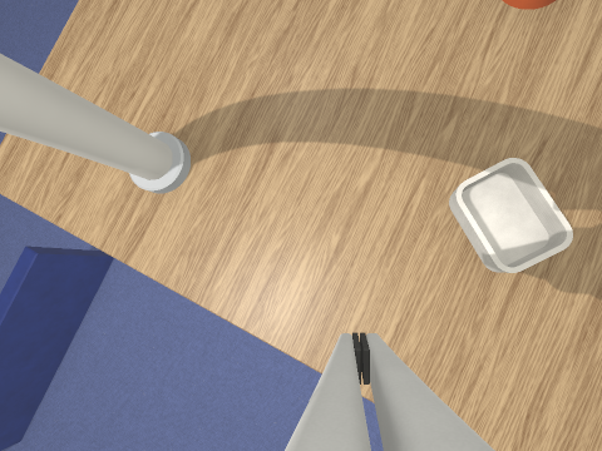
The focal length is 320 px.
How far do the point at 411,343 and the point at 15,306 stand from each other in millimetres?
1328

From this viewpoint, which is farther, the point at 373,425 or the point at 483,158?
the point at 373,425

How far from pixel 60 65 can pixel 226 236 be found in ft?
1.409

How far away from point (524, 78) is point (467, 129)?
0.100 m

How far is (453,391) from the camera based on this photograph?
1.174 feet

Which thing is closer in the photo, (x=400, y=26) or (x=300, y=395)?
(x=400, y=26)

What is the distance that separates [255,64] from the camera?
489 millimetres

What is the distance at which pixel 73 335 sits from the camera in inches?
56.08

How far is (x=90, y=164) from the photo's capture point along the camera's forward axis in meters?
0.541

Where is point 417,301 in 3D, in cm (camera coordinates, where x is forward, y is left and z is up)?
(38.2, -14.7, -9.5)

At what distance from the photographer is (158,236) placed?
0.492 m

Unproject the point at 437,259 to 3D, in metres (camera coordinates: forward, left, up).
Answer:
(0.382, -0.174, -0.044)

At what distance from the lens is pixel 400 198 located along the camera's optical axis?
1.326 feet

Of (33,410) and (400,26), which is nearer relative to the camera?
(400,26)

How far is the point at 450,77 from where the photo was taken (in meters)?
0.407

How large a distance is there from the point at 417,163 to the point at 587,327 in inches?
10.90

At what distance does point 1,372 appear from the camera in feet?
4.017
